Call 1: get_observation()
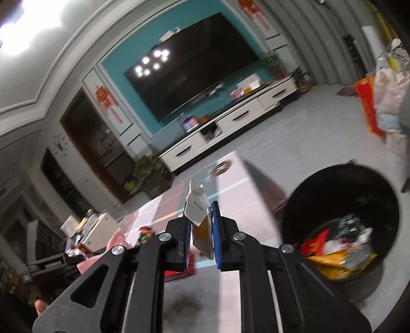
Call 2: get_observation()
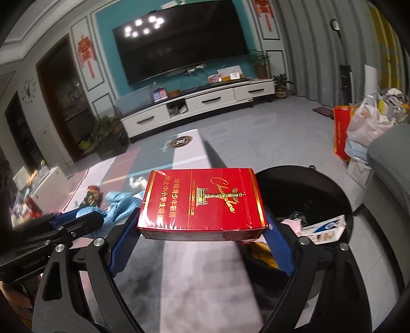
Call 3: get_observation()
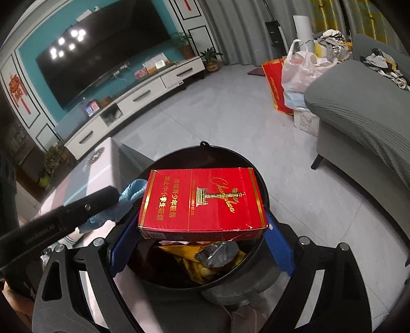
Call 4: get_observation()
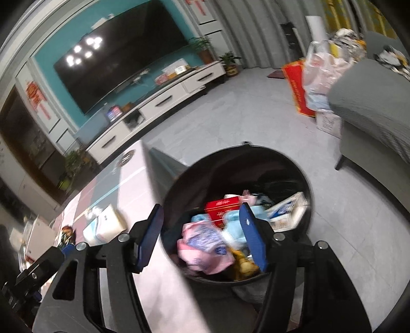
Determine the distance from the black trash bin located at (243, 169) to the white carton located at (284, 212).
0.4 ft
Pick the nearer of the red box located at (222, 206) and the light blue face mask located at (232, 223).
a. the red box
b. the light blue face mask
b.
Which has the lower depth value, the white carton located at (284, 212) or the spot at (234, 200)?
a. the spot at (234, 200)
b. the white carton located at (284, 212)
b.
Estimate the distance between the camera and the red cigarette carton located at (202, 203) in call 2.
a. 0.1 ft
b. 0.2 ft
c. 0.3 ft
c.
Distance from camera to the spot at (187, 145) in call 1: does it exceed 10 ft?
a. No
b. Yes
a.
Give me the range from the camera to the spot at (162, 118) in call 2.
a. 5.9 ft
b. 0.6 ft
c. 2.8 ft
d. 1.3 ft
a.
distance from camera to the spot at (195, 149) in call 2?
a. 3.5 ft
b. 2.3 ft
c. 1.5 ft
c.
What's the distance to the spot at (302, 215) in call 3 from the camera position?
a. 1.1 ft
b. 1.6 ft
b.
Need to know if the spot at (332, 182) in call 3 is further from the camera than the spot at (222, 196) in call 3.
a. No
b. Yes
b.
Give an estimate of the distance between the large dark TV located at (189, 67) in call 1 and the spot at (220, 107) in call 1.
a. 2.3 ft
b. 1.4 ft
a.
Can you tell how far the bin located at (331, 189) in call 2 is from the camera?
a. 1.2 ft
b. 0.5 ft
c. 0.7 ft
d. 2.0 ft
c.
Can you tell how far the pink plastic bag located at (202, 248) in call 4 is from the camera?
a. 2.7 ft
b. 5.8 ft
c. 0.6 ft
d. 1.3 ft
c.
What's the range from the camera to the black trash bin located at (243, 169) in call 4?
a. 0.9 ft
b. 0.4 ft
a.
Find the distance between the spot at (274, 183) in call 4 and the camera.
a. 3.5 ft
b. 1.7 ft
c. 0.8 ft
c.
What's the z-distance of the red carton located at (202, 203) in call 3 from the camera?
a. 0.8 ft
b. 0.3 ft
b.
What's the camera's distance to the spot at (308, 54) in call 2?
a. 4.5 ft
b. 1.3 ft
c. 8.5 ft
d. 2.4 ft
a.
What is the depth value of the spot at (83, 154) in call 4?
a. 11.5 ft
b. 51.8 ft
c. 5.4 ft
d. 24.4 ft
c.
